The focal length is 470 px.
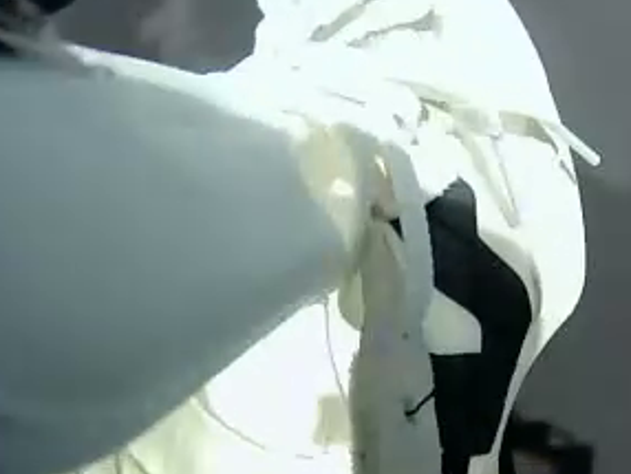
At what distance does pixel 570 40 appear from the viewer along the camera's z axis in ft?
0.608

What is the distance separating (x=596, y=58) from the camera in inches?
7.09

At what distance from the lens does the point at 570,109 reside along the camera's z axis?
18.0 cm

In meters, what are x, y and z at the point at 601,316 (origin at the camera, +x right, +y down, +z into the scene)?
(0.114, 0.030, 0.162)

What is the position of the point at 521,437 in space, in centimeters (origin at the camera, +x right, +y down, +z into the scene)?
(8.2, 8.1, 16.4)

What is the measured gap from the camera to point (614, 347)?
157 millimetres

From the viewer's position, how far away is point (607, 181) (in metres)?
0.170

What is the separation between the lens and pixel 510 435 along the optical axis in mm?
165

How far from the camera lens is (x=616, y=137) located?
17.1 cm

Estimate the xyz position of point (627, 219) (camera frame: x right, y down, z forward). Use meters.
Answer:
(0.128, -0.012, 0.164)

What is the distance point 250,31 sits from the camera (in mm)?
241

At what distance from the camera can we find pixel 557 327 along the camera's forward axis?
16.6 centimetres
